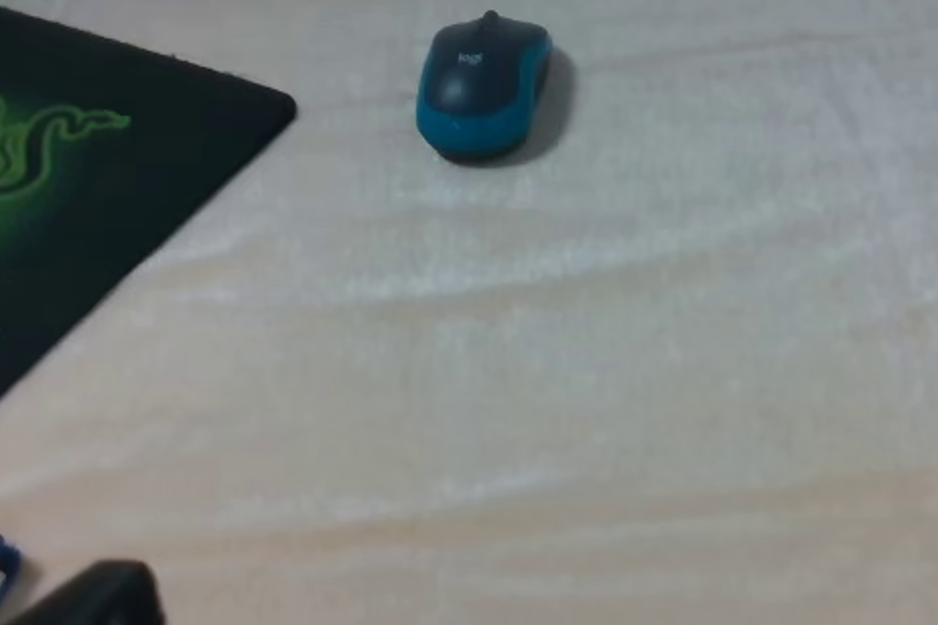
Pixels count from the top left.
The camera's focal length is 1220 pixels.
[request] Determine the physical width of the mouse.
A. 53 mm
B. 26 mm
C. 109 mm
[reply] A
